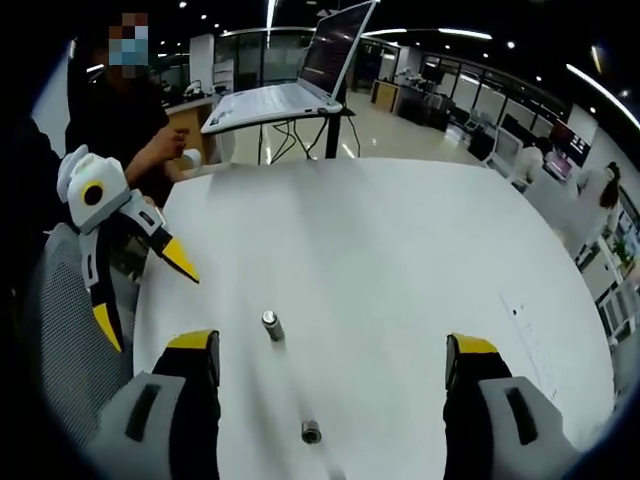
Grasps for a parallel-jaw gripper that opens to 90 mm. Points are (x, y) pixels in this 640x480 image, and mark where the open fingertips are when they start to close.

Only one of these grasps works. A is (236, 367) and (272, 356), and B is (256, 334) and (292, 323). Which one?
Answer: B

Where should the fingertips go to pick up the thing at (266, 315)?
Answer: [[258, 334], [289, 321]]

